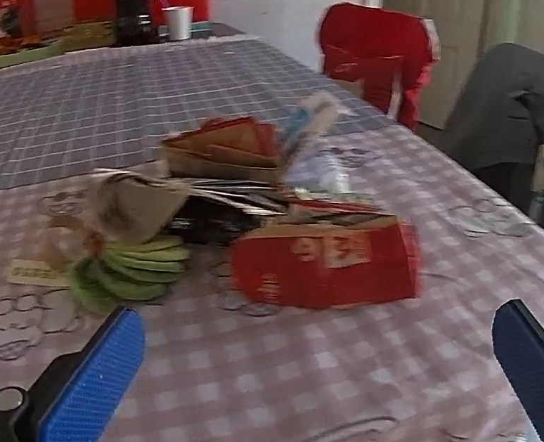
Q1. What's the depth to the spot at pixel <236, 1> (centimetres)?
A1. 137 cm

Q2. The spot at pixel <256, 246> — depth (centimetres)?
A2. 29 cm

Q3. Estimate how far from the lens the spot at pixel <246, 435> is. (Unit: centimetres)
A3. 21 cm

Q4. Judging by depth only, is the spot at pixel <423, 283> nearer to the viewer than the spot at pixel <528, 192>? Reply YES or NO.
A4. YES

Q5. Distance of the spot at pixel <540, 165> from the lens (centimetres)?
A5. 70 cm

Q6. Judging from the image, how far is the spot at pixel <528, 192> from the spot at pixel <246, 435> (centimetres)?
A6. 79 cm

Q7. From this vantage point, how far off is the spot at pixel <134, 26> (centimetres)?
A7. 103 cm

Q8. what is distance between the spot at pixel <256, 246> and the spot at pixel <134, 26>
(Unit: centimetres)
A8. 97 cm

